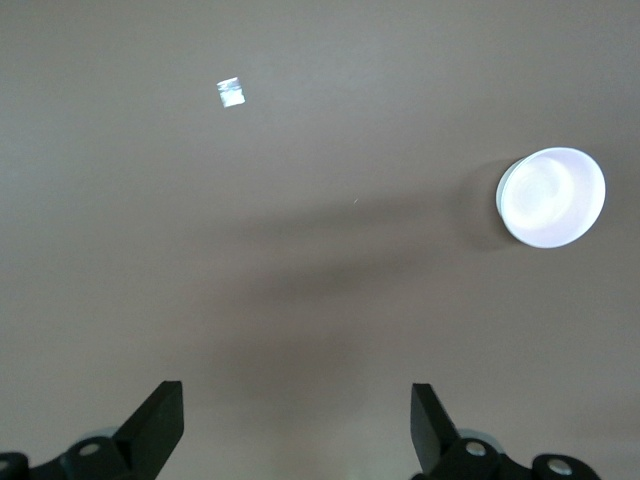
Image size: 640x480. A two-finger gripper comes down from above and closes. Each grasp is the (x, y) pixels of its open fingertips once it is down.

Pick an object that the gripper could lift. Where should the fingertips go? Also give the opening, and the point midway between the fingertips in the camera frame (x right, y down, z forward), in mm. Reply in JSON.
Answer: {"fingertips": [[483, 213], [520, 200]], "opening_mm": 48, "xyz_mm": [227, -47, 490]}

